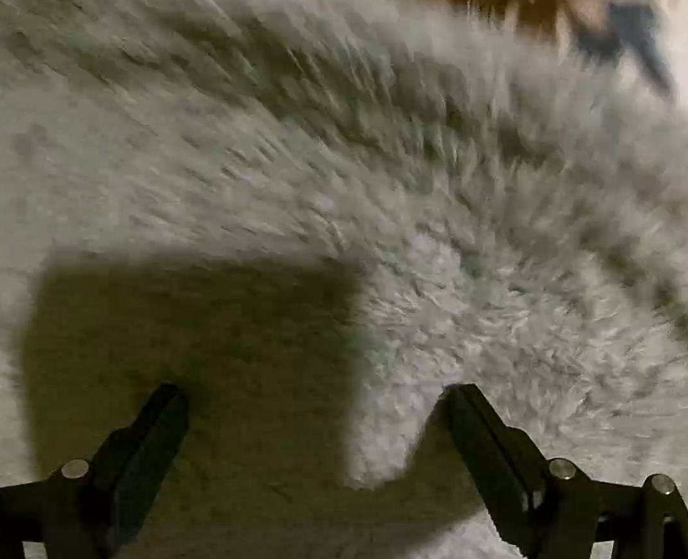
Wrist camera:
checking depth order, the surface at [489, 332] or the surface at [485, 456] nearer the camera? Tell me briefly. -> Going with the surface at [485, 456].
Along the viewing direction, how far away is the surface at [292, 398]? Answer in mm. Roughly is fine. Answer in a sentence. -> It's about 100 mm away.
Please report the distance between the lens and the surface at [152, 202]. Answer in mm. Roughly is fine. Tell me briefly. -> 98 mm, roughly.
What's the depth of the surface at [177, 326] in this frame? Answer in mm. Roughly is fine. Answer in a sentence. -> The surface at [177, 326] sits about 98 mm away.
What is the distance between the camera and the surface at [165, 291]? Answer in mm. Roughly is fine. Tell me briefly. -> Close to 98 mm.
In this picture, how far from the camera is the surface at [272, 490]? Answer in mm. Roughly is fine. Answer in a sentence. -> The depth is 99 mm.
